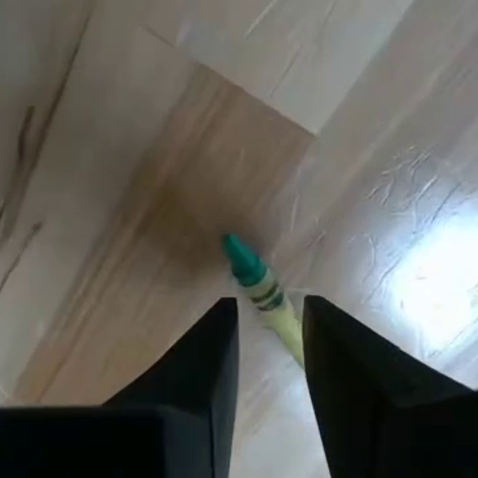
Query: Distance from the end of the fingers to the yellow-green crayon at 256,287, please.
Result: 0.7 centimetres
